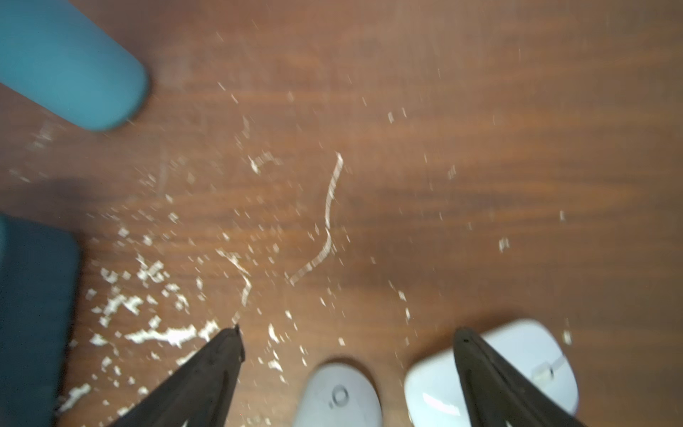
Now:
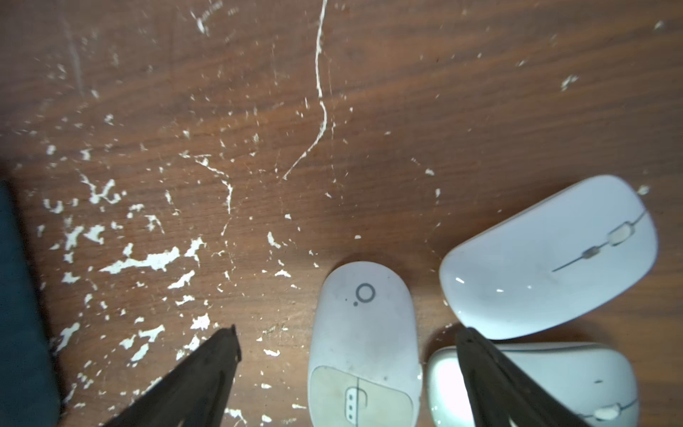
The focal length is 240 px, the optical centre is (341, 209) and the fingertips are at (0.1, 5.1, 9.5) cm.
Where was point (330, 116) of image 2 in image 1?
[333, 242]
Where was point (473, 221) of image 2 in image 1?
[433, 342]
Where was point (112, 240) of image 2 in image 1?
[144, 312]
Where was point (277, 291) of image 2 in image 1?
[267, 382]
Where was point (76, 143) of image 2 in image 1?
[143, 230]
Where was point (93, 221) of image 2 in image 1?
[134, 293]
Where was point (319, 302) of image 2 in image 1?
[301, 399]
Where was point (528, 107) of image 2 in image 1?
[475, 258]
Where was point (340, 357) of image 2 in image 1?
out of view
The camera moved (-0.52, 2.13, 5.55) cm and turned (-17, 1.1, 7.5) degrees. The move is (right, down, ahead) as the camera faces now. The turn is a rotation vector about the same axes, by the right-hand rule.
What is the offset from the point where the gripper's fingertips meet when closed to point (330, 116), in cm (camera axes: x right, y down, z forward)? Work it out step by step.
In image 1: (333, 242)
Lens distortion: small, but non-square pixels can throw off triangulation
Estimated depth: about 15.4 cm
Right of the camera: about -0.7 cm
Down from the camera: about -5.6 cm
Offset = (right, down, depth) - fingertips = (-0.7, -5.6, 15.4) - (0.1, 5.1, 9.5) = (-0.8, -10.7, 5.9) cm
Between the fingers? no
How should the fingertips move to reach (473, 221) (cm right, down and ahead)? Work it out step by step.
In image 1: (433, 342)
Lens distortion: small
Without the rotation = (433, 342) rotated by (17, -1.1, -7.5) degrees = (429, 249)
Disparity in x = 429 - 473 = -44 px
Pixels from centre = 429 - 341 = 88 px
Depth = (focal length * move right - pixels from centre * move ahead) / disparity = (240 * (-0.52) - 88 * 5.55) / (-44) = (-124.8 - 488.4) / (-44) = -613.2 / (-44) = 13.9 cm
Right of the camera = (x - centre x) * depth / focal length = (473 - 341) * 13.9 / 240 = 7.6 cm
Down from the camera = (y - centre y) * depth / focal length = (221 - 209) * 13.9 / 240 = 0.7 cm
Offset = (right, down, depth) - fingertips = (7.6, 0.7, 13.9) - (0.1, 5.1, 9.5) = (7.5, -4.4, 4.4) cm
Between the fingers? no
